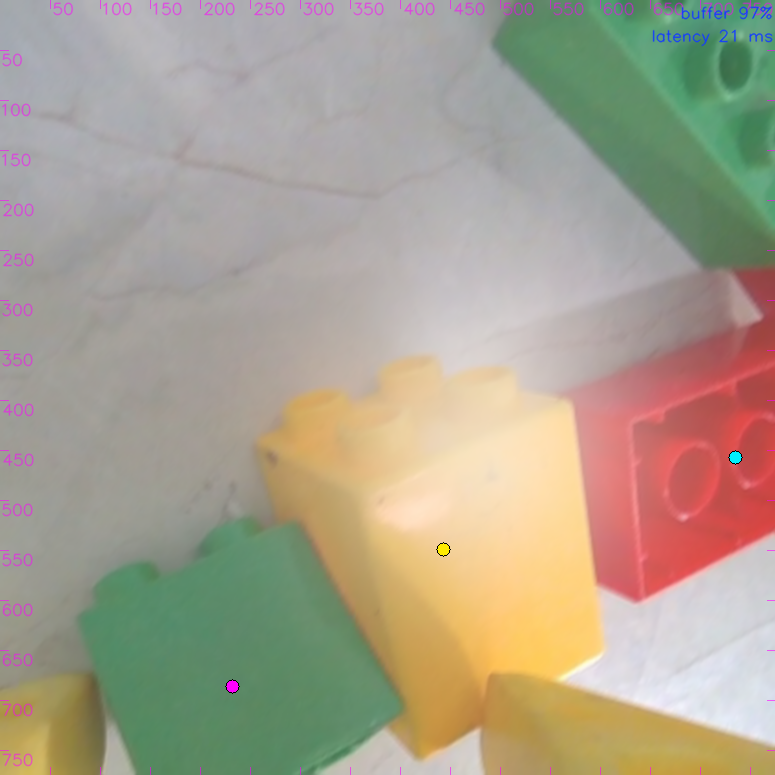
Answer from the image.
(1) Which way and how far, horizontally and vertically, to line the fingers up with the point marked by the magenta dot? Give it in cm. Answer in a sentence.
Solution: Move 0.7 centimeters left and 0.7 centimeters up to align with the point marked by the magenta dot.
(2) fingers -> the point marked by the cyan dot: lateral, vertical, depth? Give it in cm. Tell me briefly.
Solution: Looks like 7.4 centimeters right, 1.8 centimeters up and 3.7 centimeters forward.
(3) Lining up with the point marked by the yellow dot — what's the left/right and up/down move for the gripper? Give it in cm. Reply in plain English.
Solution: Needs 1.8 centimeters right and 2.3 centimeters up to point at the point marked by the yellow dot.
